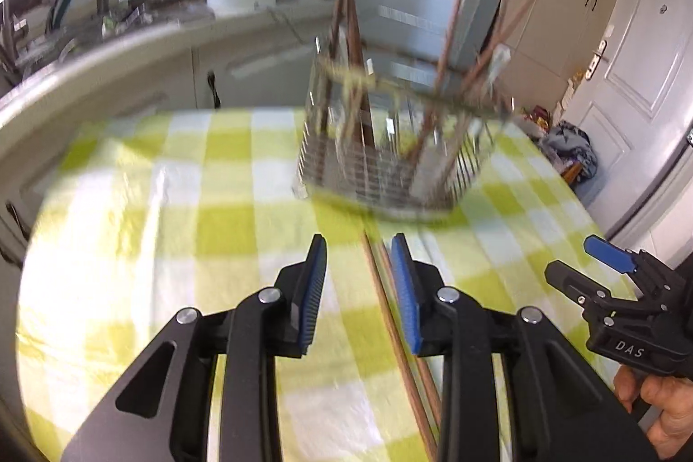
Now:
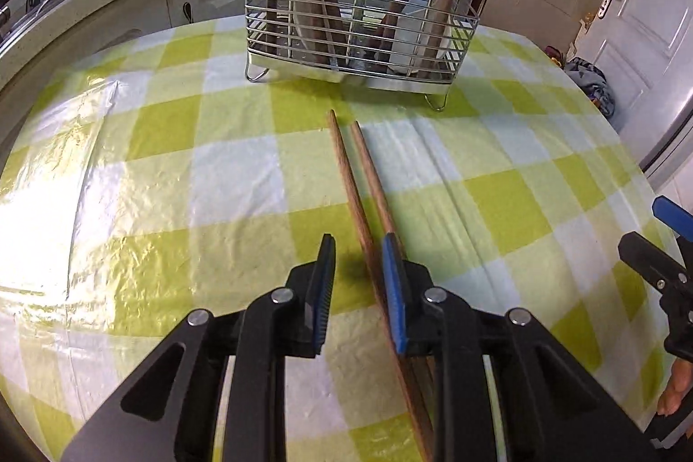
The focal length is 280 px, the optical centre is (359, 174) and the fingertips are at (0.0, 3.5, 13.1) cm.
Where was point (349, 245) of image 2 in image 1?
[381, 332]
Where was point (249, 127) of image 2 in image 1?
[302, 242]
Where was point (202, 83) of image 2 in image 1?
[253, 189]
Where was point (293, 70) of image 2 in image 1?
[335, 197]
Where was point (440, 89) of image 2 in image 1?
[443, 215]
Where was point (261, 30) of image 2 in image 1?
[311, 163]
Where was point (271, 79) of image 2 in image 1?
[313, 196]
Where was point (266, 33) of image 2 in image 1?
[315, 166]
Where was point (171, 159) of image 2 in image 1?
[240, 262]
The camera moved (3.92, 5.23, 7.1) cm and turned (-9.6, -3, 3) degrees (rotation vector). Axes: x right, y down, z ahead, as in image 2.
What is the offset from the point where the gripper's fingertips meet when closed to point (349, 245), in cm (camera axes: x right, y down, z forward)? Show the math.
In image 1: (381, 332)
Lens distortion: too large to triangulate
Estimated depth ≈ 14.0 cm
Right of the camera = (x - centre x) * depth / focal length = (349 - 359) * 14.0 / 280 = -0.5 cm
Down from the camera = (y - centre y) * depth / focal length = (245 - 174) * 14.0 / 280 = 3.5 cm
From the fingertips = (right, down, depth) - fingertips = (-0.5, 3.5, 14.0) - (0.0, 3.5, 13.1) = (-0.5, 0.0, 0.9) cm
Would closing now pinch that exact spot? maybe
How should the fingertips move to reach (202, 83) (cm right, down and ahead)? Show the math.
In image 1: (253, 189)
Lens distortion: too large to triangulate
Estimated depth ≈ 19.8 cm
Right of the camera ≈ -13.0 cm
Down from the camera ≈ -7.7 cm
From the fingertips = (right, down, depth) - fingertips = (-13.0, -7.7, 19.8) - (0.0, 3.5, 13.1) = (-13.0, -11.2, 6.7) cm
Would closing now pinch that exact spot? no
